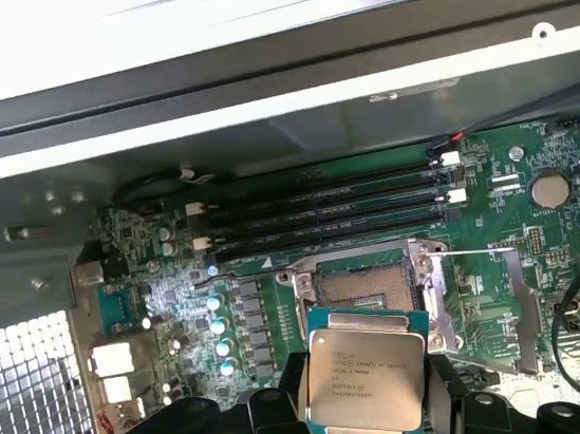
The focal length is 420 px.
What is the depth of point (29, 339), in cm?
28.6
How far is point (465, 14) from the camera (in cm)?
9.3
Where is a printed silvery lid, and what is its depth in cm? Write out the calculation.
Location: (365, 378)
Endpoints: (363, 429), (368, 332)
Apparent size = √((368 - 363)² + (429 - 332)²) = 97 px
True size ≈ 3.3 cm
Depth = focal length × true size / apparent size = 420 × 3.3 / 97 = 14.3 cm
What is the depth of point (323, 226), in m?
0.254
